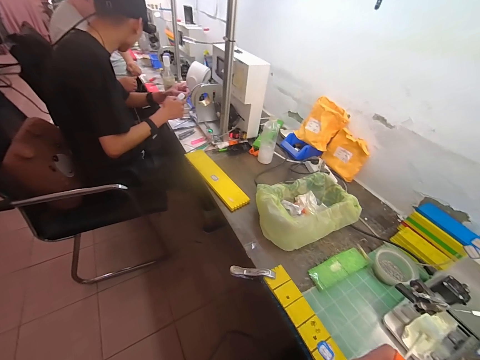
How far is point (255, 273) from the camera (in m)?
0.536
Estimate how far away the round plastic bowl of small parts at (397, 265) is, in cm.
56.9
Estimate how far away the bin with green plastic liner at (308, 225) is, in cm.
66.6
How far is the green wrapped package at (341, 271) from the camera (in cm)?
57.7
